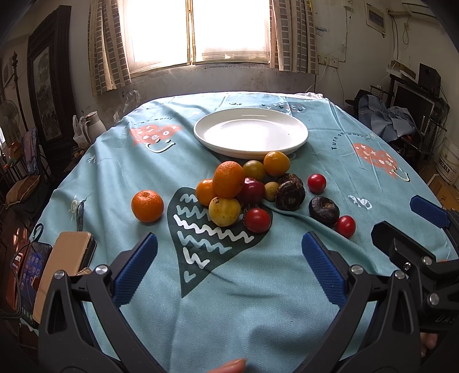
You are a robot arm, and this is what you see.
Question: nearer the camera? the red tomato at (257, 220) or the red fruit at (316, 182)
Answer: The red tomato.

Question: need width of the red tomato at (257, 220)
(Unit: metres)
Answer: 0.03 metres.

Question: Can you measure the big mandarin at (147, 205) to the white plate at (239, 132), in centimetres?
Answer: 28 centimetres.

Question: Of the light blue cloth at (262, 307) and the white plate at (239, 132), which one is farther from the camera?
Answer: The white plate.

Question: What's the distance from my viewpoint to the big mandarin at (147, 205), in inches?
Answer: 8 inches.

